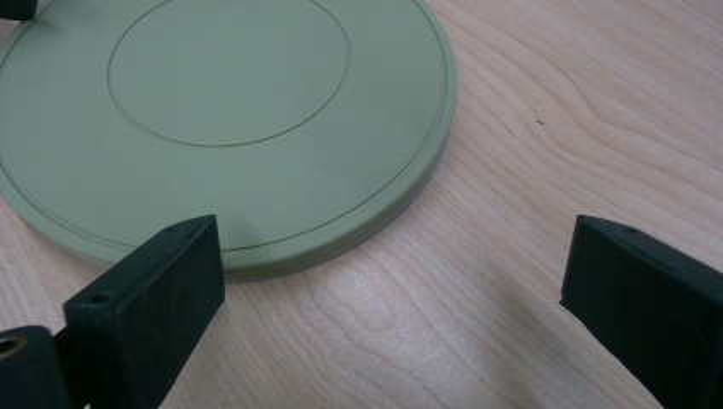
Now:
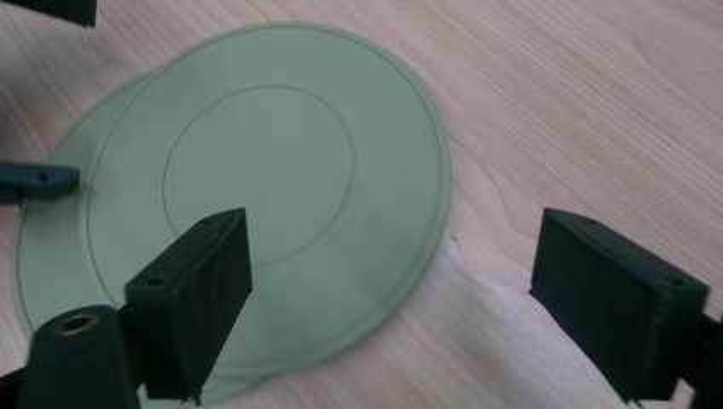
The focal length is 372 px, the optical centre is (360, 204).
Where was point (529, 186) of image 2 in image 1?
[605, 85]
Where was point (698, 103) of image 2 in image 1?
out of view
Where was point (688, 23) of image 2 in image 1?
out of view
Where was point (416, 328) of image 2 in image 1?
[516, 202]
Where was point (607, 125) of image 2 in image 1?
[665, 44]
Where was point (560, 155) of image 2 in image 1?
[627, 64]
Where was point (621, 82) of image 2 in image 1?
[668, 15]
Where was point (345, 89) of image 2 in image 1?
out of view
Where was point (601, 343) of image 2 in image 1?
on the gripper
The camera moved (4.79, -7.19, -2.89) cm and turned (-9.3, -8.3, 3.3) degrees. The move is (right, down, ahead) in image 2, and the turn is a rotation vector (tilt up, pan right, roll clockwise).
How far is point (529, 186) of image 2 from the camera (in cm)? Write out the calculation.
Same point in image 1: (605, 85)
Lens distortion: small
Without the rotation = (605, 85) rotated by (9.3, 8.3, -3.3) degrees = (705, -25)
Shift in y = -25 − 186 = -211 px
Pixels from centre = -25 − 204 = -229 px
Depth = (focal length × move down − pixels from centre × move ahead) ÷ shift = (372 × (-7.19) − (-229) × (-2.89)) ÷ (-211) = (-2674.68 − 661.81) ÷ (-211) = -3336.49 ÷ (-211) = 15.8 cm
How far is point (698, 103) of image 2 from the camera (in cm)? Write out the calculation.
Same point in image 1: out of view, so can't triangulate
Depth by eye ≈ 16.1 cm
